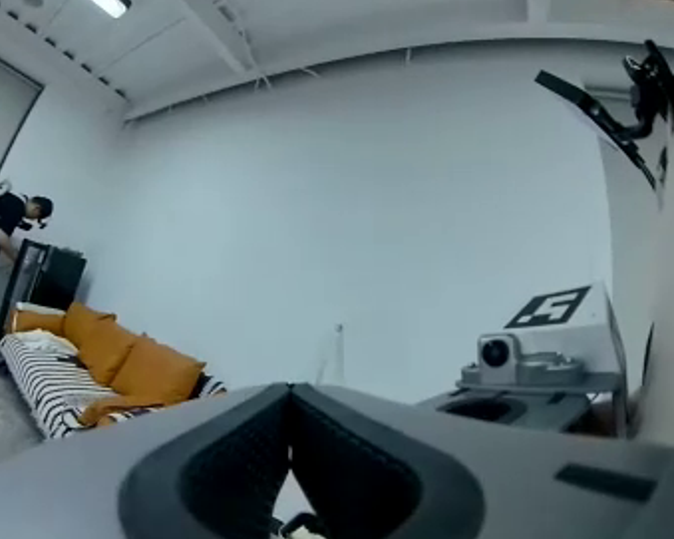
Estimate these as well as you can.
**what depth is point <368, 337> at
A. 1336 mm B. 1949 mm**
A. 1336 mm

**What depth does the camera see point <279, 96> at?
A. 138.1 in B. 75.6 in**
B. 75.6 in

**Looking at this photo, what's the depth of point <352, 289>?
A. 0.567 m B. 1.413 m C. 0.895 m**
B. 1.413 m

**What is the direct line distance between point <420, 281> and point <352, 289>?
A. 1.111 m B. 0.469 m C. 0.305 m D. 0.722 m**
C. 0.305 m

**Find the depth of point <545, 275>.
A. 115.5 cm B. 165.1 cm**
A. 115.5 cm

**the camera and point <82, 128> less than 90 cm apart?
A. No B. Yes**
A. No

